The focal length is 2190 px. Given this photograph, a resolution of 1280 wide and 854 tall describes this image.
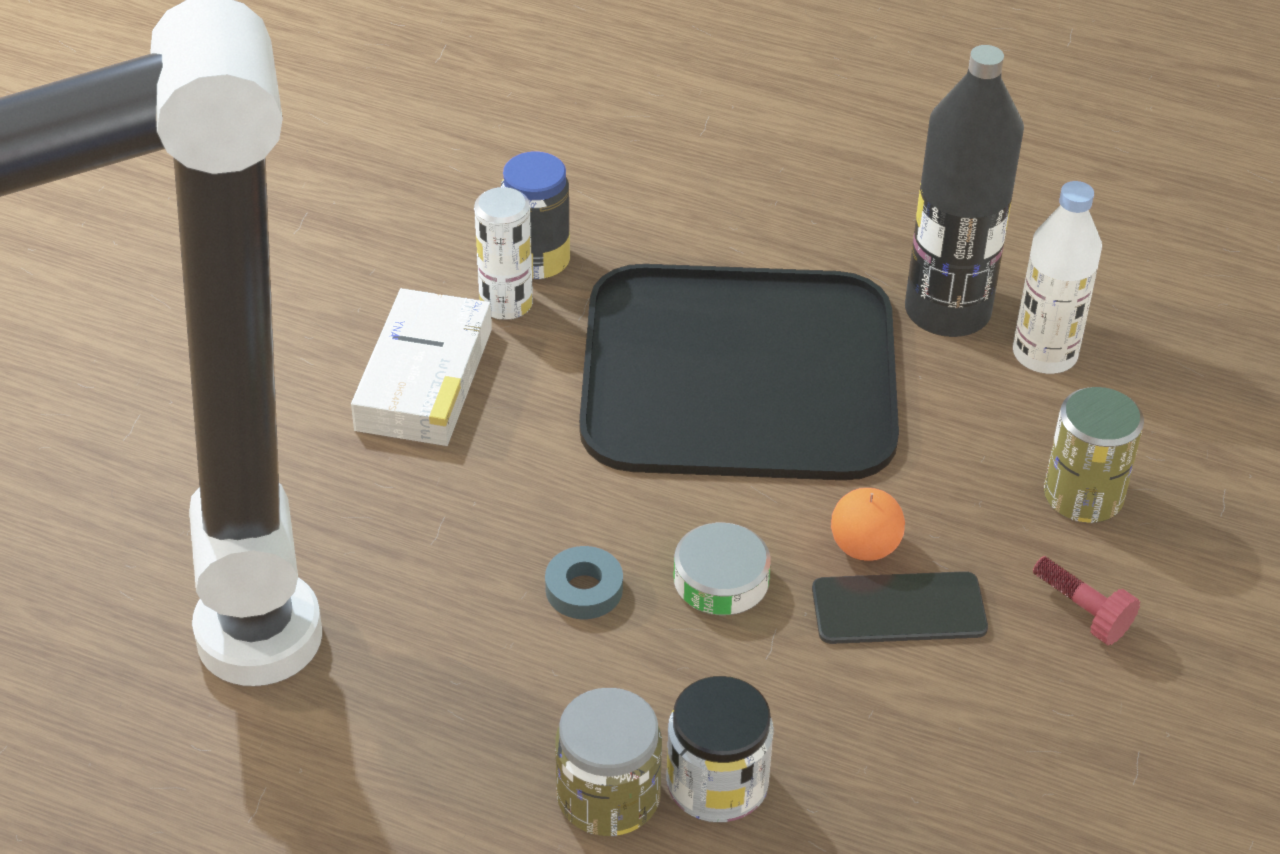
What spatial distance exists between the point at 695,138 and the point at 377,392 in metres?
0.533

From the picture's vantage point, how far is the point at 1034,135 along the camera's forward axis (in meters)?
2.401

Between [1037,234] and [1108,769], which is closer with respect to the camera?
[1108,769]

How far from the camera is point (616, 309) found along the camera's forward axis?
2.194 meters

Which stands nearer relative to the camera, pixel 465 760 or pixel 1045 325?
pixel 465 760

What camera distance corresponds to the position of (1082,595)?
75.01 inches

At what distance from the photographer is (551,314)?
7.191 ft

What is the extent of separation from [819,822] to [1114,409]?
47.1 centimetres

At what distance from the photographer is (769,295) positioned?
221.1 cm

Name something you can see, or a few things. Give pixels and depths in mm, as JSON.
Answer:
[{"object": "tray", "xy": [739, 373], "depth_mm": 2132}]

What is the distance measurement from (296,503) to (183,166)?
1.858ft

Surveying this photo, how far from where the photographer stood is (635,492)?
202.5 centimetres

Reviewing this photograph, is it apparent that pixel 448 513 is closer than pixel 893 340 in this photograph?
Yes

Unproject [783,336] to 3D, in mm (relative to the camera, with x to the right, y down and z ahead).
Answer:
(142, -90, 2169)

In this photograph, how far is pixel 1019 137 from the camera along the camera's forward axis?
2024 millimetres

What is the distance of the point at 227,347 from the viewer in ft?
5.283

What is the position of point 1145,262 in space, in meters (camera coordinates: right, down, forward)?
(0.522, -0.170, 2.257)

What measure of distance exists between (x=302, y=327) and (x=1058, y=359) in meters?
0.745
